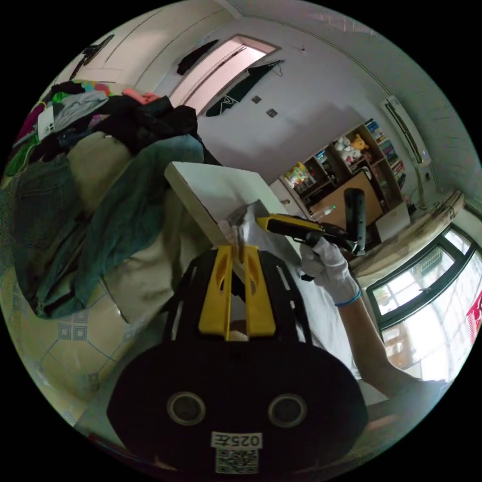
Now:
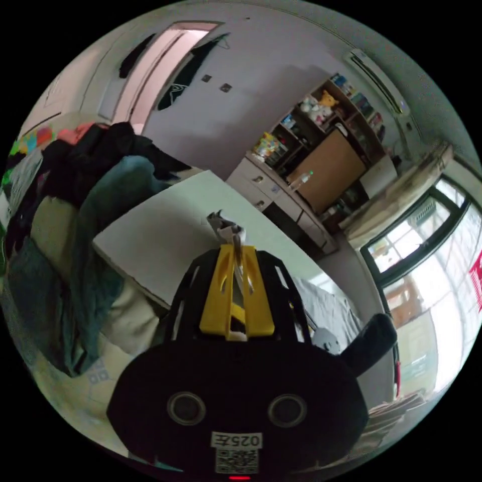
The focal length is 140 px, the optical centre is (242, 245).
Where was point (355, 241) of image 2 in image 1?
[363, 280]
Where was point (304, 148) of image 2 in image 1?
[330, 184]
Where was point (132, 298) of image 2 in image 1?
[158, 257]
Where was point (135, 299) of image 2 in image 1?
[160, 259]
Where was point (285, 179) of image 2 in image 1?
[309, 209]
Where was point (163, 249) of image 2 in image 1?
[233, 204]
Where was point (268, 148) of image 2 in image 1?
[299, 177]
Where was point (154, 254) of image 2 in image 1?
[226, 202]
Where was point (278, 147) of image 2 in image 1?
[307, 178]
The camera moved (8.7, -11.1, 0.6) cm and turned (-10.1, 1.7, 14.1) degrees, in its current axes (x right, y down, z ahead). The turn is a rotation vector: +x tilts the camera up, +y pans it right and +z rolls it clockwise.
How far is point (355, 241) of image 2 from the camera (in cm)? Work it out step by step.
Match in image 1: (363, 280)
Lens distortion: too large to triangulate
Depth ≈ 106.5 cm
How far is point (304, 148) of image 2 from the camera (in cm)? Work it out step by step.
Match in image 1: (330, 184)
Lens distortion: too large to triangulate
Depth ≈ 106.7 cm
